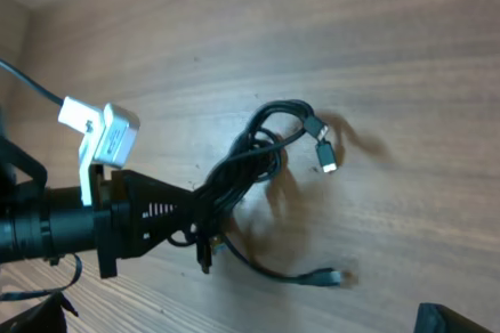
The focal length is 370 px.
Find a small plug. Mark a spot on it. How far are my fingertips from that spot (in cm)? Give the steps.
Where the fingertips would meet: at (244, 320), depth: about 9.5 cm
Small plug: at (325, 153), depth: about 34.5 cm
Forward = object depth - fingertip depth = 34.5 - 9.5 = 25.0 cm
Right of the fingertips: about 7.5 cm
Down from the fingertips: about -6.4 cm
Total distance = sqrt(forward^2 + right^2 + down^2) = sqrt(25.0^2 + 7.5^2 + (-6.4)^2) = 26.9 cm
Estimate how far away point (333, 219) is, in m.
0.341
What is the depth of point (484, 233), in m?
0.271
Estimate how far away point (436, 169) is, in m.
0.298
